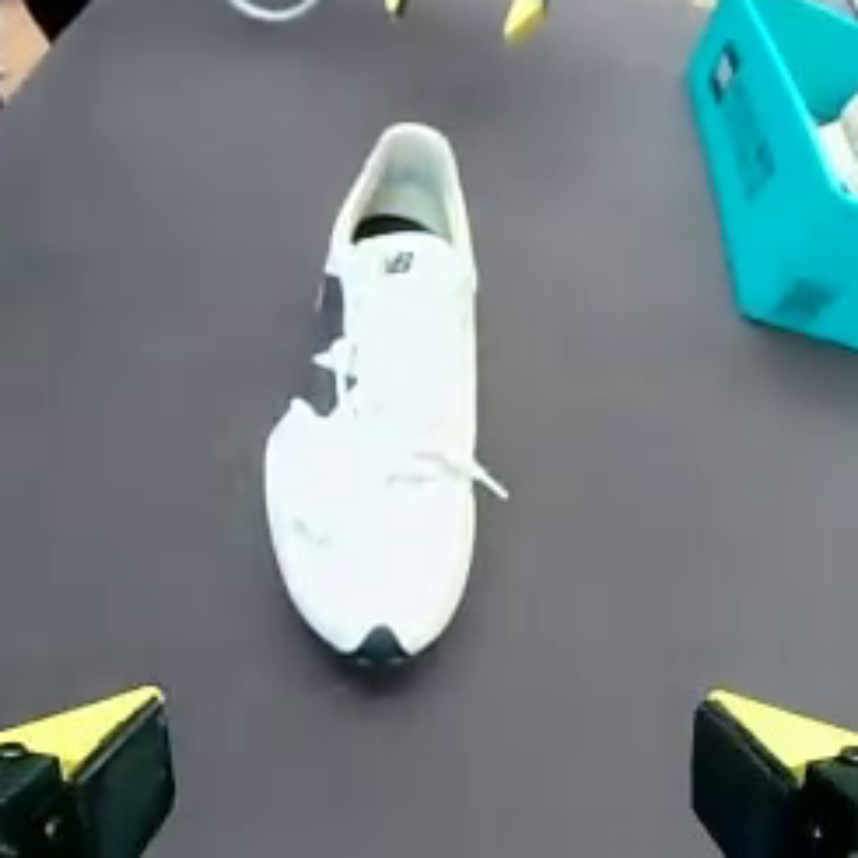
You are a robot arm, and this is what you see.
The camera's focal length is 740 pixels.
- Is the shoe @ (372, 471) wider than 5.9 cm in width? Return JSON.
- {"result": true}
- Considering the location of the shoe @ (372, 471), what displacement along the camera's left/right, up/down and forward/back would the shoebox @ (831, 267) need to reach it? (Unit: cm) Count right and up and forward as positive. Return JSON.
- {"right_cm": -31.5, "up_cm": -13.8, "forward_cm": -13.2}
